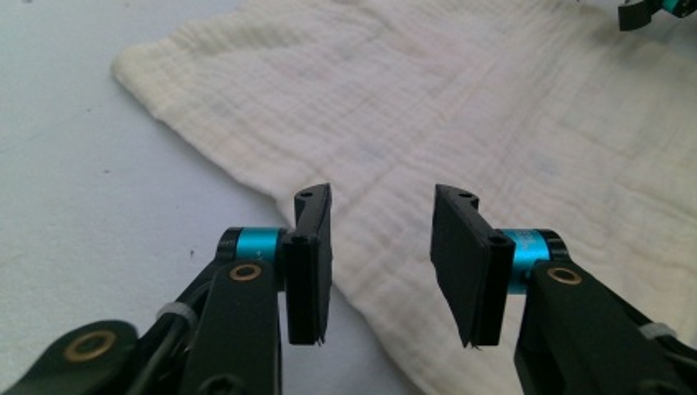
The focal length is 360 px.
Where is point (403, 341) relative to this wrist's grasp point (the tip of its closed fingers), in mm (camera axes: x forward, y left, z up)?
(15, -10, -45)

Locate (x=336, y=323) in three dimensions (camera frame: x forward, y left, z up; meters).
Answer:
(0.131, 0.005, -0.046)

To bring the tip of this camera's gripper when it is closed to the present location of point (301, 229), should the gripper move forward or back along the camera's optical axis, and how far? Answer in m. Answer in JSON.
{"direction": "back", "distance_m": 0.035}

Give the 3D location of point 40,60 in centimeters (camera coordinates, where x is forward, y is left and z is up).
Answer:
(19.4, 16.9, 7.5)

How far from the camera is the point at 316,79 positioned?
204 mm

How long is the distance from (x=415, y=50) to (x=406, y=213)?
124 millimetres

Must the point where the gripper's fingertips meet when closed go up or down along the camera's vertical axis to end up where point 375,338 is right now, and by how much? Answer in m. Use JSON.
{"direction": "down", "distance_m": 0.043}

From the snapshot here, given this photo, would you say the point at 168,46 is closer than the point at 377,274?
No

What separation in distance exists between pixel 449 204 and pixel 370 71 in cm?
14.4

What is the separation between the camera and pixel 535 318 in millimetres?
68

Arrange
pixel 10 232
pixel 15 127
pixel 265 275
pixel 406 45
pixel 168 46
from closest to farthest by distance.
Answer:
pixel 265 275 < pixel 10 232 < pixel 15 127 < pixel 168 46 < pixel 406 45

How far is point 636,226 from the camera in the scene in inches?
6.56

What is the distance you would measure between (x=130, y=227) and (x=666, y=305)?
22.2 centimetres

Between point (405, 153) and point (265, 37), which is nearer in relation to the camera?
point (405, 153)

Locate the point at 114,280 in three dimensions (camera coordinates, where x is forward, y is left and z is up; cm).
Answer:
(13.2, 8.7, -3.1)

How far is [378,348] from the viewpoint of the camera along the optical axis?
0.127 m

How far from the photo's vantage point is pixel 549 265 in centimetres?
7.1

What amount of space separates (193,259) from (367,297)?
0.069 m

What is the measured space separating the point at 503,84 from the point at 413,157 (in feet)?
0.289

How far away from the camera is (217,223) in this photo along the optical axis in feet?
0.488

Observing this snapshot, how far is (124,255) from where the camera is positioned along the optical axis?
13.8 cm

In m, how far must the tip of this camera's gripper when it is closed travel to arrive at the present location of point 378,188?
0.054

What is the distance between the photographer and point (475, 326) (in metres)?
0.076

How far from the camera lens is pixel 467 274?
0.079m

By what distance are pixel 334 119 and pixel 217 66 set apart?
0.077 metres

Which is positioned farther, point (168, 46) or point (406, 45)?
point (406, 45)

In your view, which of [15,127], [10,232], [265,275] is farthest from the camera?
[15,127]
